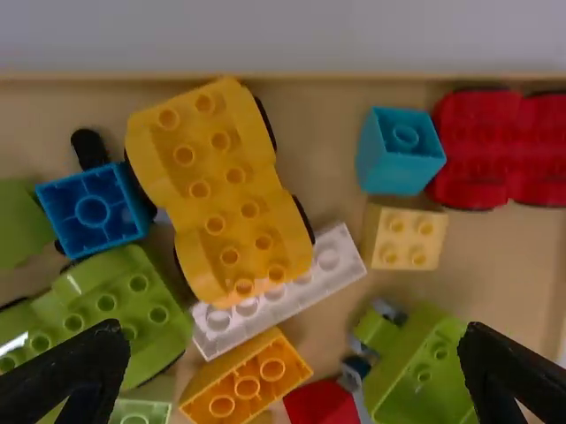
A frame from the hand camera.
range to the spot at pixel (427, 200) = 19.9 cm
nearer item, the white block located at (340, 255) vs the spot at pixel (106, 225) = the spot at pixel (106, 225)
the pale yellow block located at (405, 237) depth value = 18.2 cm
closer: the green block located at (424, 367) or the spot at pixel (262, 179) = the spot at pixel (262, 179)
the spot at pixel (115, 196) depth value = 14.3 cm
lens-to-orange block located at (245, 378) distance = 17.8 cm
